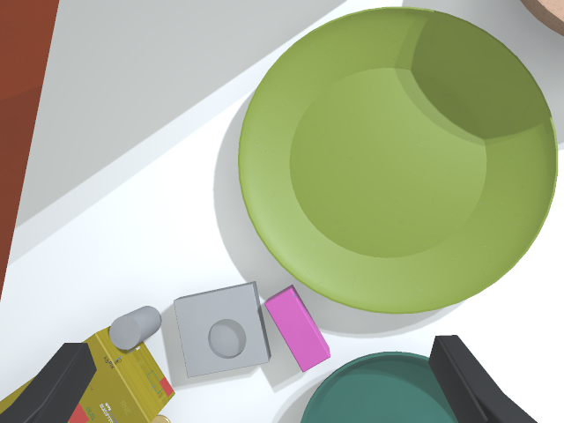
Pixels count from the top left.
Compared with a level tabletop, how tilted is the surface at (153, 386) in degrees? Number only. 90
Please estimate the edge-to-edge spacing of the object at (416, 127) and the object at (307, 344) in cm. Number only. 0.8
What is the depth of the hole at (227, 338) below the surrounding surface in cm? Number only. 0.6
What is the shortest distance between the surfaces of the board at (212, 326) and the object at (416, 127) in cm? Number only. 2.7
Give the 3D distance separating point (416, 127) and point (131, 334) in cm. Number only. 26.3
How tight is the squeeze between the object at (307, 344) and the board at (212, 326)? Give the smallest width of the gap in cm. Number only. 0.7
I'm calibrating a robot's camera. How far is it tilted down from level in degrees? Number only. 83
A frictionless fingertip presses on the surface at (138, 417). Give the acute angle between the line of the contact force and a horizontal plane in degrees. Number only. 89
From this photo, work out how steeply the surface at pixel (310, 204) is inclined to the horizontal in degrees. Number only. 0
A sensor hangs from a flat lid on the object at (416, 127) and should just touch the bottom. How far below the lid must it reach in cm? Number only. 1.8
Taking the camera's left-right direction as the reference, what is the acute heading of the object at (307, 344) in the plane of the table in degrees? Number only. 59
